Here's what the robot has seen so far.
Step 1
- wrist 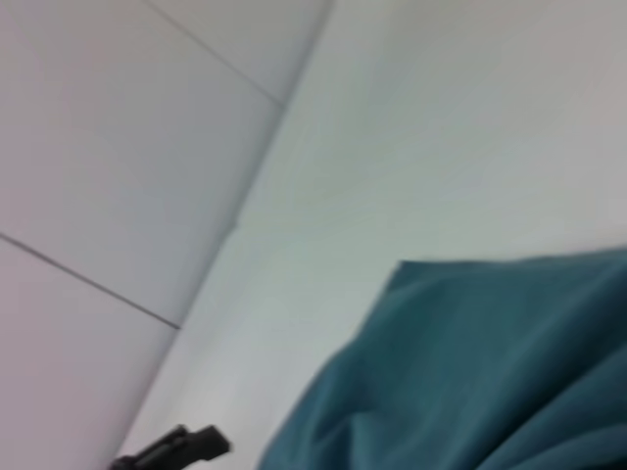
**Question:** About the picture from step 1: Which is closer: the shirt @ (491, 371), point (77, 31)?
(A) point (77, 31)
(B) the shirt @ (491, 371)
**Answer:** (B)

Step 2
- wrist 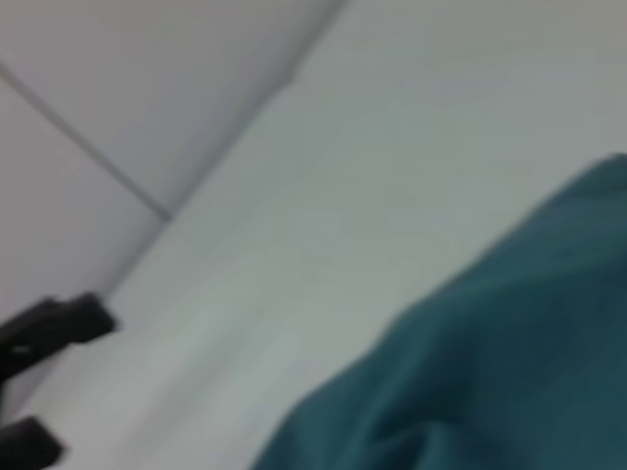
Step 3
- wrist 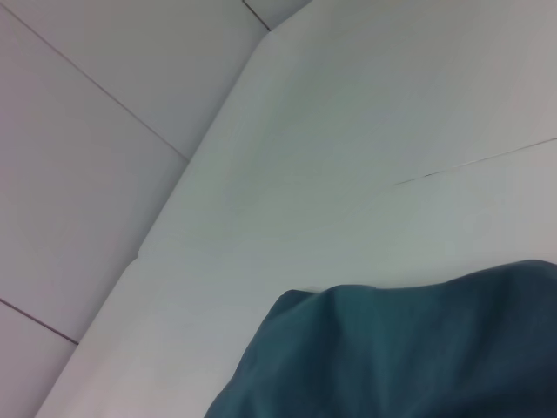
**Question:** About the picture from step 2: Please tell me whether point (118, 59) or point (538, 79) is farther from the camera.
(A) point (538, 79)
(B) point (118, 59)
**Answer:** (B)

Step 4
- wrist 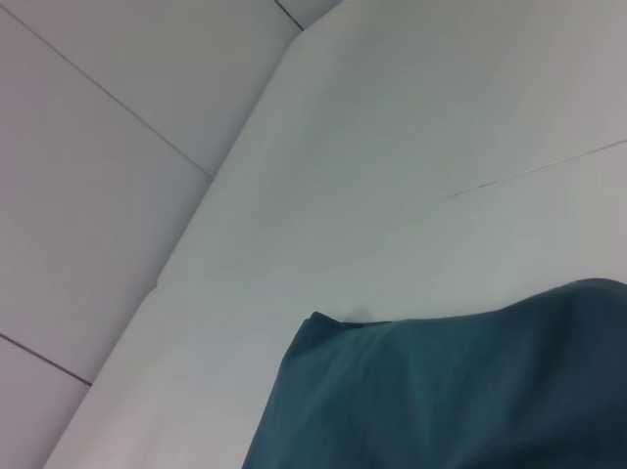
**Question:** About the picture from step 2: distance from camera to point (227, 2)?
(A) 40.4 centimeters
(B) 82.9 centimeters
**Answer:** (B)

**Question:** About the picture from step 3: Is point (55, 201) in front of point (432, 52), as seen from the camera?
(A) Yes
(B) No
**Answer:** (B)

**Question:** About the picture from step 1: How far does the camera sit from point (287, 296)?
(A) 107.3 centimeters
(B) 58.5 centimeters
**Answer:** (B)

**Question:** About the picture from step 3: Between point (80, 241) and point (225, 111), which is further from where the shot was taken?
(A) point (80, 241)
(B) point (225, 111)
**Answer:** (B)

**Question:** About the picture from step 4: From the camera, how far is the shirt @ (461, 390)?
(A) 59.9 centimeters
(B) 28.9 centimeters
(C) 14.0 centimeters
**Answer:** (B)

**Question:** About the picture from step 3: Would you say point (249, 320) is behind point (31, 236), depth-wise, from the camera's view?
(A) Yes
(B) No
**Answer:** (B)

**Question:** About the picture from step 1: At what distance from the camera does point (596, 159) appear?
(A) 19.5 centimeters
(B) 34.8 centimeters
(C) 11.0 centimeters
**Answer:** (B)

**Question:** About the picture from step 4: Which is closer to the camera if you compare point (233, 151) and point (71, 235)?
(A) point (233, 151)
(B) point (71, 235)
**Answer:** (B)

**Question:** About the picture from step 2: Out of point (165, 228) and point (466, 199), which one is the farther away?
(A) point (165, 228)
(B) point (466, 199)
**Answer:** (A)

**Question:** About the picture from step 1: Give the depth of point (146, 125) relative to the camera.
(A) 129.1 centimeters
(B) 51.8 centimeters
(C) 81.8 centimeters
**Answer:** (C)

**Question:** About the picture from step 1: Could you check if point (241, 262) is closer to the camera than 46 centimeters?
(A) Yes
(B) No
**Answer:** (B)

